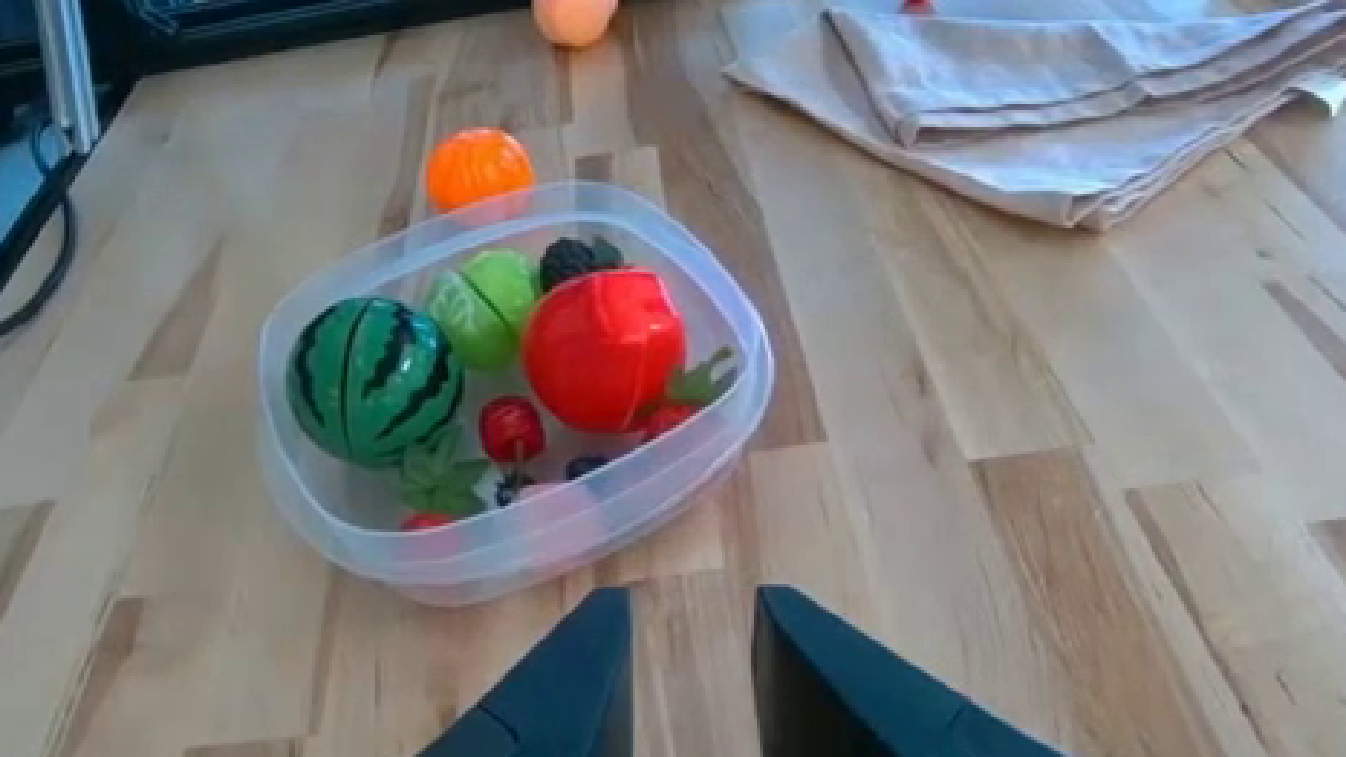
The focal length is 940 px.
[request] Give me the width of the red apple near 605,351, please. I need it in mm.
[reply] 54 millimetres.
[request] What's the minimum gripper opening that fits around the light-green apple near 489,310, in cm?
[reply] 4 centimetres.
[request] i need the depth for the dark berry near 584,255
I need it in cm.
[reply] 34 centimetres.
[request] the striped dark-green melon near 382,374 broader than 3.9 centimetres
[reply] Yes.
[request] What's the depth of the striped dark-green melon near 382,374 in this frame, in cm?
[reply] 30 centimetres.
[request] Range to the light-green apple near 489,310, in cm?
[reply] 33 centimetres.
